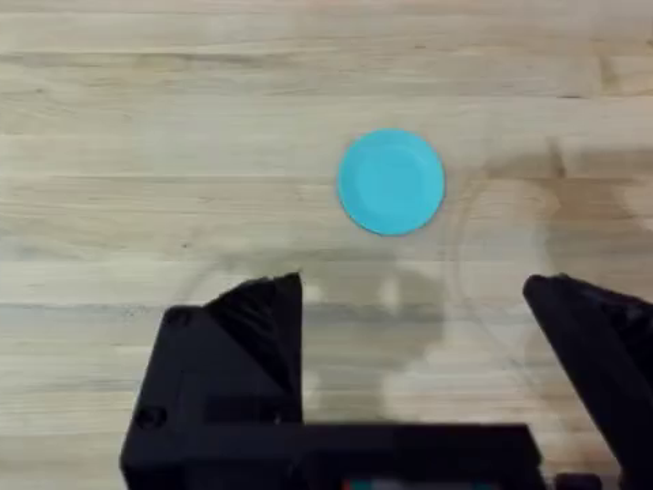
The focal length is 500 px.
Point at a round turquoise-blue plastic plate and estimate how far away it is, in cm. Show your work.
Location: (392, 174)
Edges: (338, 182), (444, 182)
Size in pixels = 444 − 338 = 106 px
Physical size ≈ 11.5 cm
Depth = focal length × physical size / size in pixels = 500 × 11.5 / 106 = 54.2 cm
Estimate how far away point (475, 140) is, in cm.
54.6
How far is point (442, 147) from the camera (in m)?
0.545
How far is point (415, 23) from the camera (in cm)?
55.3
